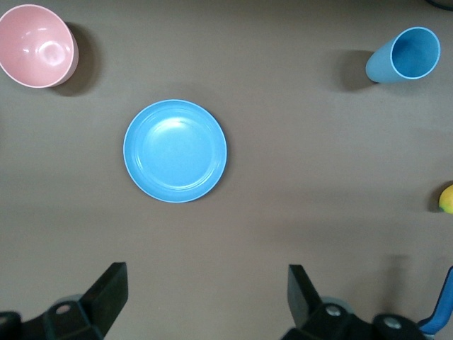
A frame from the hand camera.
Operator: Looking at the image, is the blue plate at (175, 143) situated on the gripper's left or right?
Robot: left
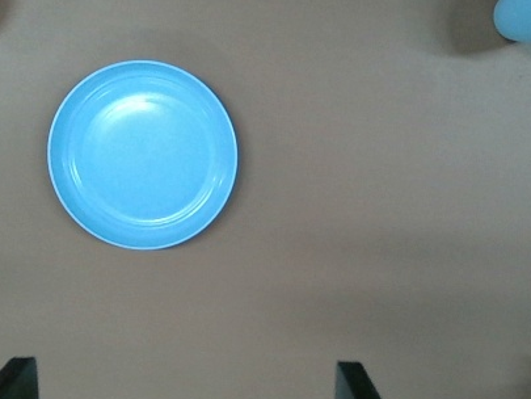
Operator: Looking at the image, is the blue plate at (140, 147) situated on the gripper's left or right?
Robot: left
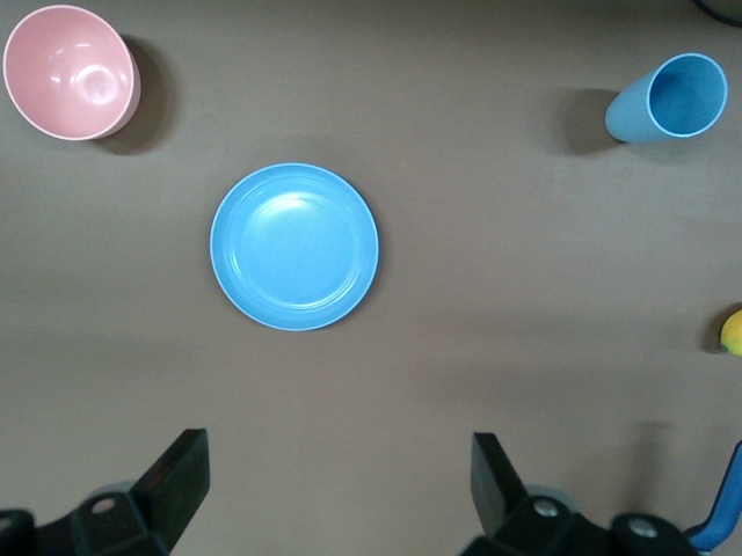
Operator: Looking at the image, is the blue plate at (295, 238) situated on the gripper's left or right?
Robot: left
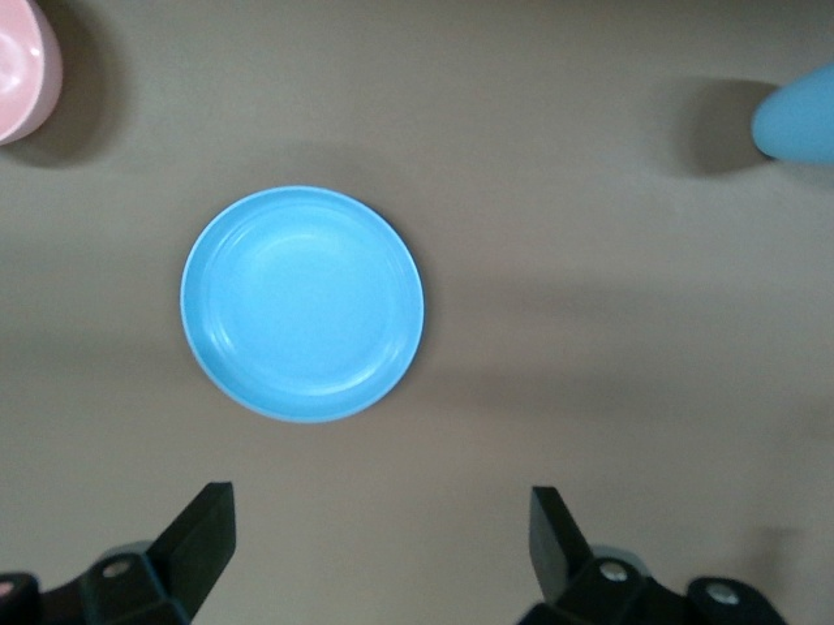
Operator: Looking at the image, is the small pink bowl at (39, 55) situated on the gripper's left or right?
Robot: left
